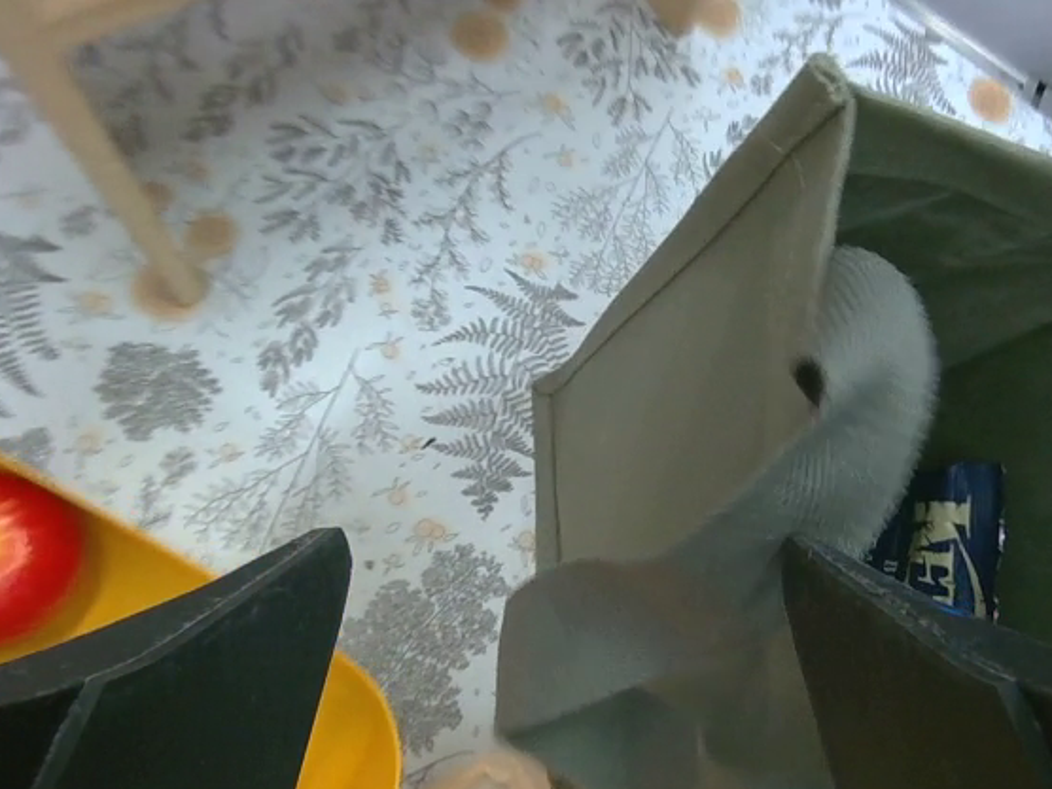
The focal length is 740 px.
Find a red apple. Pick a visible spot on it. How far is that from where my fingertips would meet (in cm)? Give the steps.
Where the fingertips would meet: pixel (563, 551), depth ≈ 14.9 cm
Red apple: pixel (31, 534), depth ≈ 32.6 cm
Forward = object depth - fingertip depth = 32.6 - 14.9 = 17.7 cm
Right of the fingertips ≈ -23.8 cm
Down from the fingertips ≈ 1.5 cm
Distance = √(forward² + right² + down²) = √(17.7² + (-23.8)² + 1.5²) = 29.7 cm
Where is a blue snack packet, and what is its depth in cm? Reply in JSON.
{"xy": [945, 538], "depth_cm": 37.3}
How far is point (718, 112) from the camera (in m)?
0.529
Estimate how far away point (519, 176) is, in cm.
48.4
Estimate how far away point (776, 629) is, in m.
0.160
